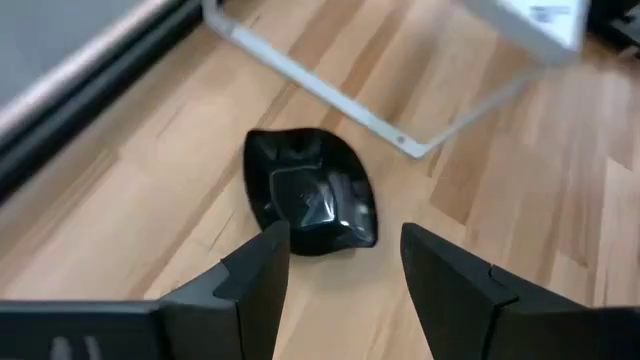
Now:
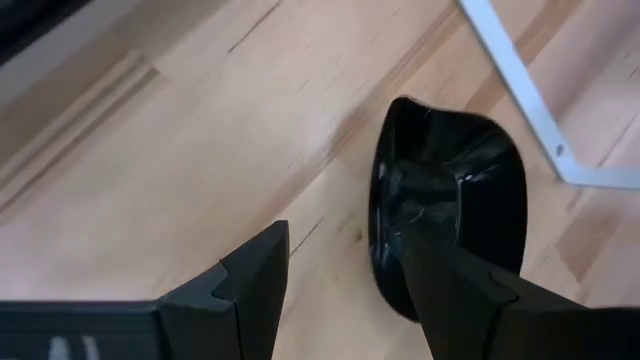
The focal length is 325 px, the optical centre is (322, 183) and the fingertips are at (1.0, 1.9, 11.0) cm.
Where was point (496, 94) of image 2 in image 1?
[336, 119]
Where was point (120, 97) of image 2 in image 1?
[98, 175]
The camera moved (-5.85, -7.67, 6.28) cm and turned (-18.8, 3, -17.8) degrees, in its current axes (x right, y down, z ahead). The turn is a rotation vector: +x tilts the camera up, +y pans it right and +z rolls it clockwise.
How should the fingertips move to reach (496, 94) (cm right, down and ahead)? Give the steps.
Match in image 1: (336, 119)
Lens distortion: small
Corrected for the turn = (336, 119) rotated by (18.8, -3, 17.8) degrees = (359, 4)
Shift in x = 359 - 496 = -137 px
Pixels from centre = 359 - 322 = 37 px
Depth = (focal length · move right - pixels from centre · move ahead) / shift = (325 · (-5.85) - 37 · 6.28) / (-137) = (-1901.25 - 232.36) / (-137) = -2133.61 / (-137) = 15.6 cm
Right of the camera = (x - centre x) · depth / focal length = (496 - 322) · 15.6 / 325 = 8.4 cm
Down from the camera = (y - centre y) · depth / focal length = (94 - 183) · 15.6 / 325 = -4.3 cm
Offset = (right, down, depth) - fingertips = (8.4, -4.3, 15.6) - (1.0, 1.9, 11.0) = (7.4, -6.2, 4.6) cm
Between the fingers? no
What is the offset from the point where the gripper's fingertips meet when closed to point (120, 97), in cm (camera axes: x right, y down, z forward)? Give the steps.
Match in image 1: (98, 175)
Lens distortion: small
Corrected for the turn = (98, 175) rotated by (18.8, -3, 17.8) degrees = (79, -22)
Shift in y = -22 - 97 = -119 px
Pixels from centre = -22 - 183 = -205 px
Depth = (focal length · move down - pixels from centre · move ahead) / shift = (325 · (-7.67) - (-205) · 6.28) / (-119) = (-2492.75 - (-1287.4)) / (-119) = -1205.35 / (-119) = 10.1 cm
Right of the camera = (x - centre x) · depth / focal length = (120 - 322) · 10.1 / 325 = -6.3 cm
Down from the camera = (y - centre y) · depth / focal length = (97 - 183) · 10.1 / 325 = -2.7 cm
Offset = (right, down, depth) - fingertips = (-6.3, -2.7, 10.1) - (1.0, 1.9, 11.0) = (-7.3, -4.6, -0.9) cm
Between the fingers? no
